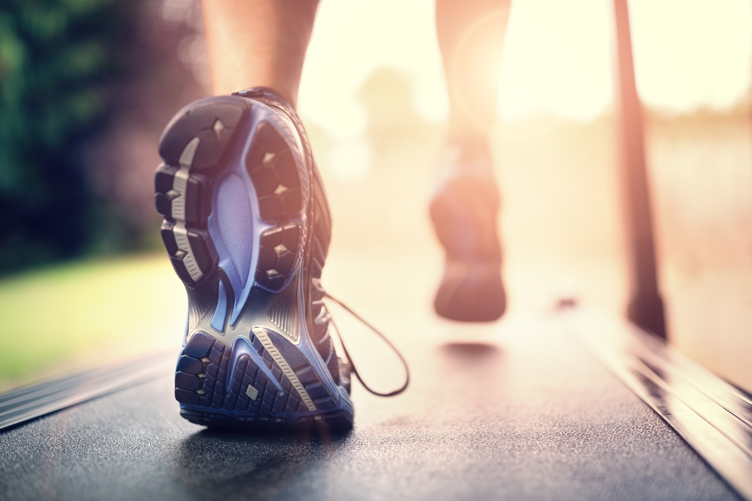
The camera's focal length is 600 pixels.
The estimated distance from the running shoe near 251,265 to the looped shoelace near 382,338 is 0.143 m.
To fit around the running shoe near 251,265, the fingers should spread 0.087 m.
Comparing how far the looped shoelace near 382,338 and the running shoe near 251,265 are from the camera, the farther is the looped shoelace.
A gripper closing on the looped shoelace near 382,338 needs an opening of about 0.034 m.
